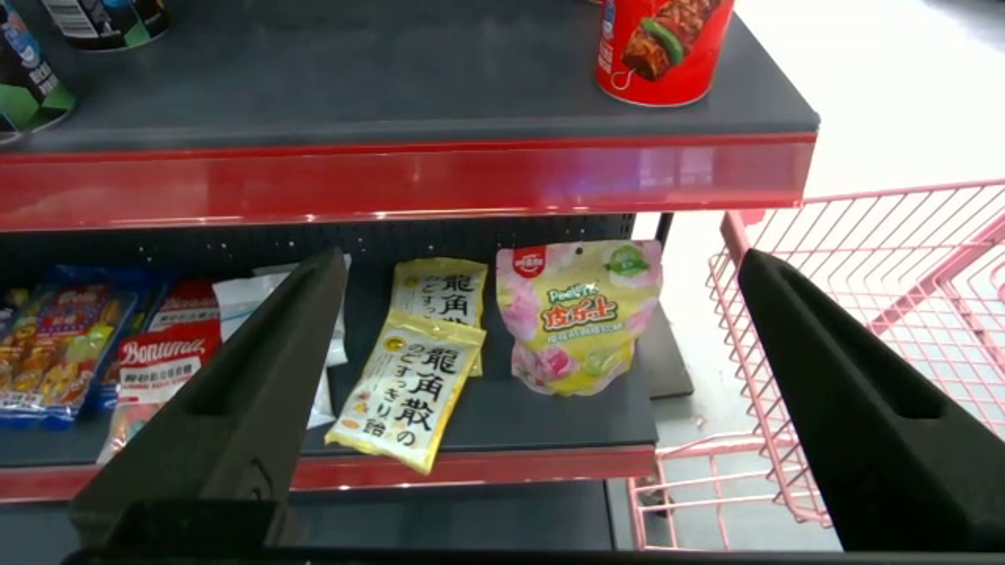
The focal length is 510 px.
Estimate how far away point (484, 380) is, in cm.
67.1
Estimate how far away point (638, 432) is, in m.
0.635
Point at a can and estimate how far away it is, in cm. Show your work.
Location: (661, 33)
Edge pixels: (599, 53), (718, 53)
Span in the image = 718 - 599 = 119 px
Actual span ≈ 6.2 cm
Distance from the camera = focal length · actual span / span in the image = 510 · 6.2 / 119 = 26.6 cm
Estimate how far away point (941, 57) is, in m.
1.977
